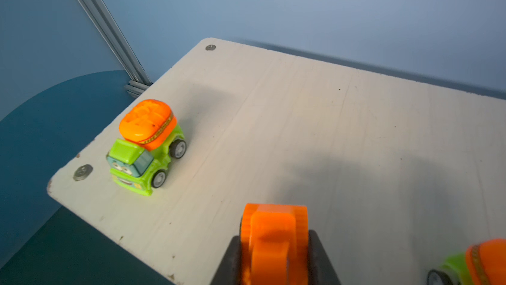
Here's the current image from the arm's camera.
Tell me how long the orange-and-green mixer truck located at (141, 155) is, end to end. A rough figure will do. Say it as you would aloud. Two inches
